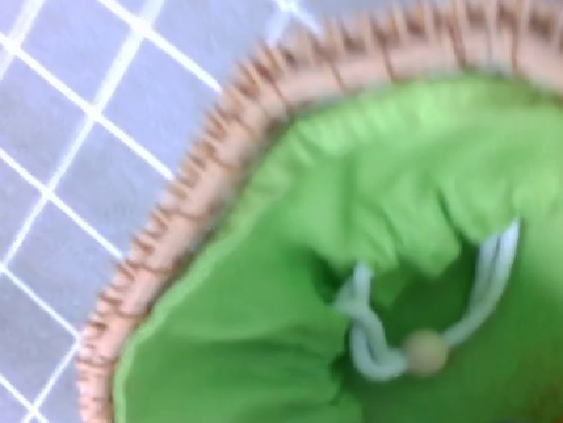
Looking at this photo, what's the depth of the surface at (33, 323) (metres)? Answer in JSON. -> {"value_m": 0.346}
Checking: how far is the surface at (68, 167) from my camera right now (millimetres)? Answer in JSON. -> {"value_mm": 335}
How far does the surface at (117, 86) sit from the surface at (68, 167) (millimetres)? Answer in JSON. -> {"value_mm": 40}
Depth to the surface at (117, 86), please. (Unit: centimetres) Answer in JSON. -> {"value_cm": 32.8}
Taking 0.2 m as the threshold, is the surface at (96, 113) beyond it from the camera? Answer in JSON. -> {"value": true}
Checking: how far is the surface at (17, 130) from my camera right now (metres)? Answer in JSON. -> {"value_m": 0.343}
